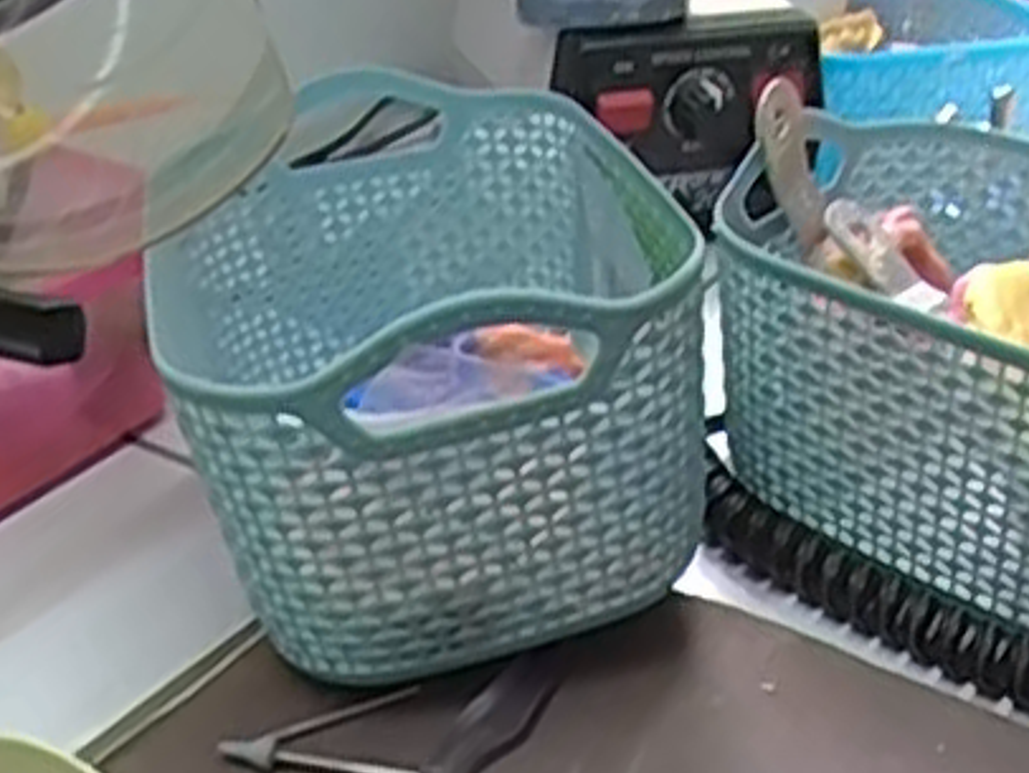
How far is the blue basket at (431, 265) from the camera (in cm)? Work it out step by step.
Opposite edges: (384, 69), (384, 686)
Real size ≈ 15.6 cm
Apparent size = 686 − 69 = 617 px
Focal length ≈ 1480 px
Distance = focal length × real size ÷ apparent size = 1480 × 15.6 ÷ 617 = 37.4 cm
